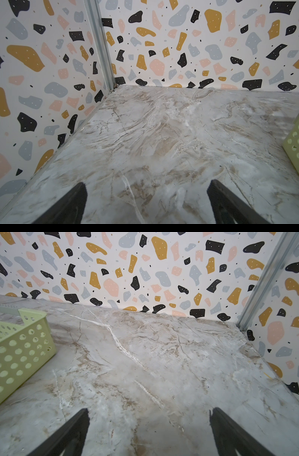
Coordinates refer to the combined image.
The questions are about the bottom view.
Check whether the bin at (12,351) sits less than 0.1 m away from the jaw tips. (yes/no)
No.

